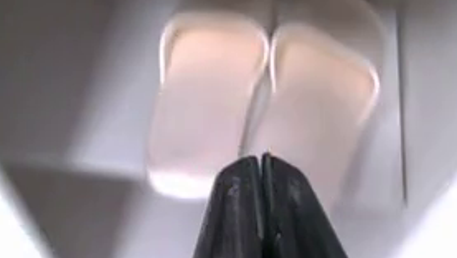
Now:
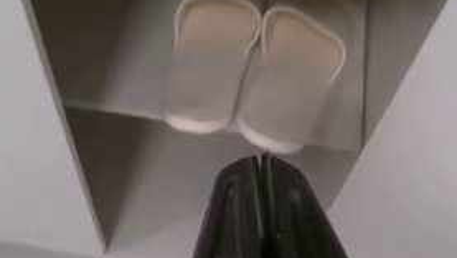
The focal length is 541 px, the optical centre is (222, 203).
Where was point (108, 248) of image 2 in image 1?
out of view
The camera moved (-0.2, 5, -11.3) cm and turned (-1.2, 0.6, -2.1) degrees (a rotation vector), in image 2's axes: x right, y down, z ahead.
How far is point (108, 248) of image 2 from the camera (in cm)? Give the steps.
In image 1: out of view, so can't triangulate
Depth by eye ≈ 72.6 cm
